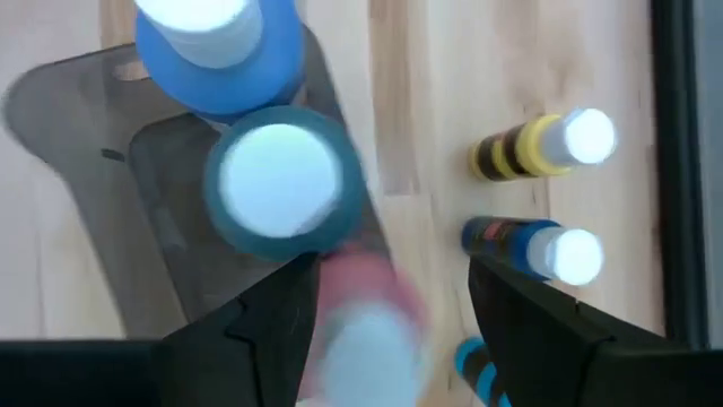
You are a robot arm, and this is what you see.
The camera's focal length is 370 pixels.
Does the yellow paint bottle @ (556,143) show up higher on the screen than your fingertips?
yes
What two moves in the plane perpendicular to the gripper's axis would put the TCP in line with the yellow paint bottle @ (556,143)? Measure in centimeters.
right: 8.4 centimeters, then up: 2.2 centimeters
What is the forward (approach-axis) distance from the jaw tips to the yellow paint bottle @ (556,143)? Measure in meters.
0.082 meters
